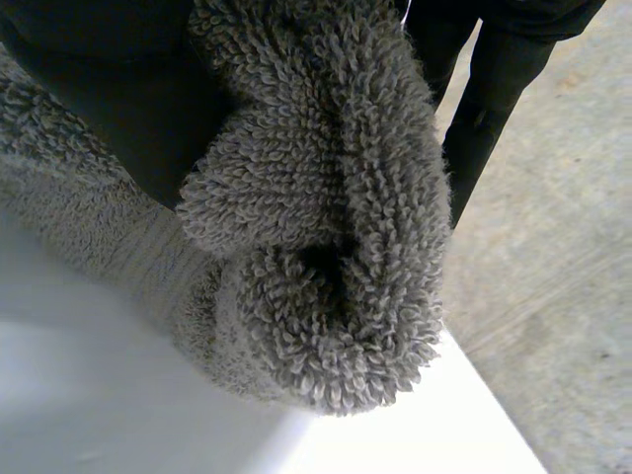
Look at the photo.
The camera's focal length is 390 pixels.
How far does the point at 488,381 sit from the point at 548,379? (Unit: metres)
Straight-line distance, the point at 548,379 to the point at 488,381: 0.079 m.
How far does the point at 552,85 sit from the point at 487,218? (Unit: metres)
Straight-line distance, the point at 487,218 to the point at 552,85: 0.252 m.
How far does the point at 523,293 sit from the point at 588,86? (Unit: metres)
Straight-line distance, the point at 588,86 to the point at 523,293: 0.350 m.
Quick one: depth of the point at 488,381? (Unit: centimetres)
Measured from the camera, the point at 488,381 is 57.5 cm away.
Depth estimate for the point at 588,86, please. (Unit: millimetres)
The depth of the point at 588,86 is 616 mm.
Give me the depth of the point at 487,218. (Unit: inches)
From the viewpoint of this photo, the point at 487,218 is 25.5 in away.
